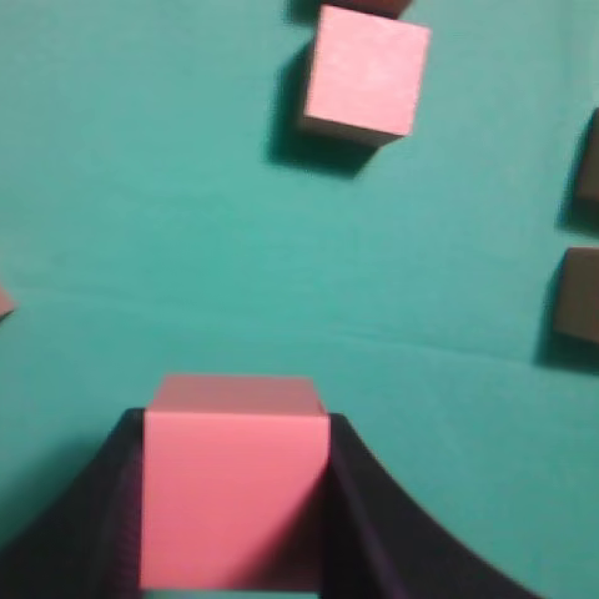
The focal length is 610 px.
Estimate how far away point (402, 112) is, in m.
0.173
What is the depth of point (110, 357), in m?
0.208
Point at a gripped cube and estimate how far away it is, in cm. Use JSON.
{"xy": [237, 446], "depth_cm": 9.8}
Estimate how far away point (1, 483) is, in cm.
21.1
